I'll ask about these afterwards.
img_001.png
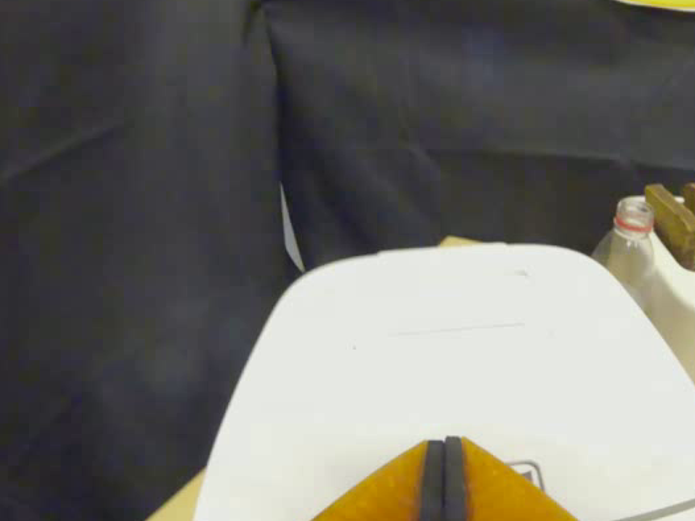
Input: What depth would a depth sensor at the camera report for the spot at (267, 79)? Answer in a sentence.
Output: The camera is separated from the spot at (267, 79) by 30.0 inches.
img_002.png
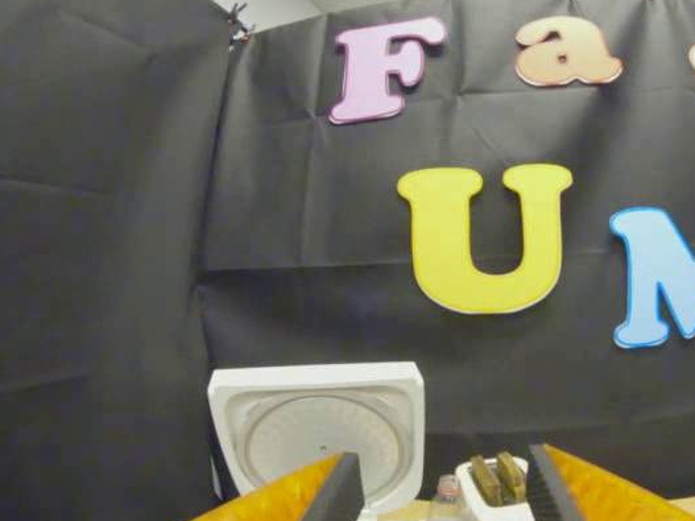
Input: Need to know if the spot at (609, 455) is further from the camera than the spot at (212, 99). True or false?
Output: False.
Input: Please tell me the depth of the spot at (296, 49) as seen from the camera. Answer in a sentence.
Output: The scene depth at the spot at (296, 49) is 42.6 inches.
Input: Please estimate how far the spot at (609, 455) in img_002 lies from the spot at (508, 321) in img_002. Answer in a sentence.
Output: The distance of the spot at (609, 455) in img_002 from the spot at (508, 321) in img_002 is about 15.5 inches.
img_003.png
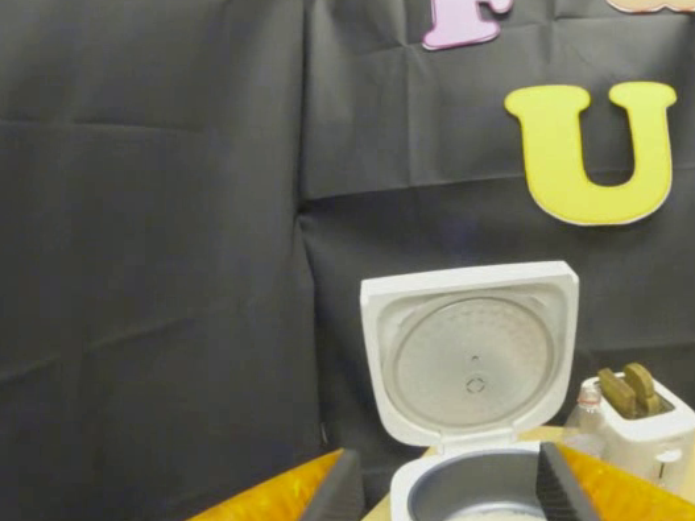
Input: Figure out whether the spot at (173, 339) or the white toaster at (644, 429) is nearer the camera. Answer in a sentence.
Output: Between the white toaster at (644, 429) and the spot at (173, 339), the one that comes first in depth is the white toaster at (644, 429).
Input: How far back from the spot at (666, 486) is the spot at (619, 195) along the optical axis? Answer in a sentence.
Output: The distance from the camera to the spot at (619, 195) exceeds that to the spot at (666, 486) by 11.9 inches.
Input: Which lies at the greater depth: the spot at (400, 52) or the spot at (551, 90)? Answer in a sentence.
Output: Of the spot at (400, 52) and the spot at (551, 90), the one sitting further away is the spot at (400, 52).
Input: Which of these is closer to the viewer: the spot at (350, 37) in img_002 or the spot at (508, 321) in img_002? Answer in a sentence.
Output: Comparing the spot at (350, 37) in img_002 with the spot at (508, 321) in img_002, the nearer to the camera is the spot at (508, 321) in img_002.
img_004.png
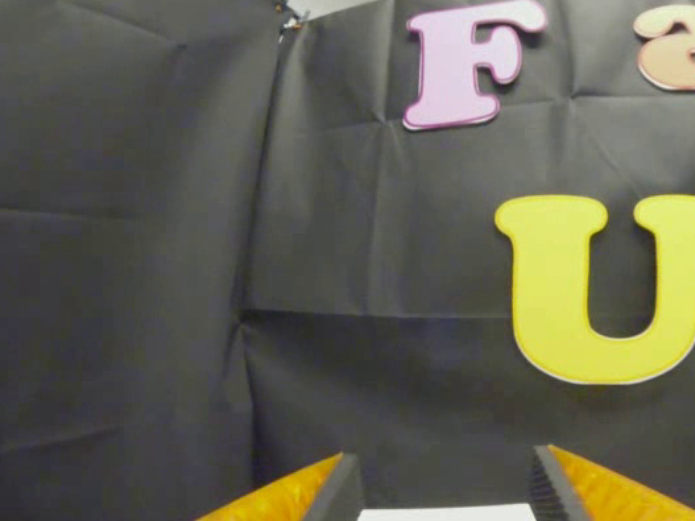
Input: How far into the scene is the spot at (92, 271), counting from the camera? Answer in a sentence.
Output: The distance from the camera to the spot at (92, 271) comes out to 24.2 inches.
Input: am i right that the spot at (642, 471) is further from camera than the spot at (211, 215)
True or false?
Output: False.
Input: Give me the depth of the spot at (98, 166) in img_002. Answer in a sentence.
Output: The distance between the lens and the spot at (98, 166) in img_002 is 30.7 inches.
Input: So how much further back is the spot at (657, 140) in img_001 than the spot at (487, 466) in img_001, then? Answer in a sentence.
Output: Subtracting the depth of the spot at (487, 466) in img_001 from that of the spot at (657, 140) in img_001 gives 13.3 inches.
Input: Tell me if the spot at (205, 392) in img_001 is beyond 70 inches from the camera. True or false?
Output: False.
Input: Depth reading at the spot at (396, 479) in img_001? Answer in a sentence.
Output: The camera is separated from the spot at (396, 479) in img_001 by 4.6 inches.
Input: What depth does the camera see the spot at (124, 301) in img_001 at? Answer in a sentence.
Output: The camera sees the spot at (124, 301) in img_001 at a depth of 25.7 inches.
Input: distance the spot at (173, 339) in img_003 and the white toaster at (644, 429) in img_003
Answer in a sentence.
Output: The distance separating the spot at (173, 339) in img_003 and the white toaster at (644, 429) in img_003 is roughly 31.1 inches.
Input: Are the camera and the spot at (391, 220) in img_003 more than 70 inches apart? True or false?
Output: False.
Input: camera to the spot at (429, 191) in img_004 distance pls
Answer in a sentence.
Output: The estimated depth of the spot at (429, 191) in img_004 from the camera is 28.6 inches.
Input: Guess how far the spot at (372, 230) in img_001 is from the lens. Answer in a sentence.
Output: The spot at (372, 230) in img_001 has a depth from the camera of 32.4 inches.
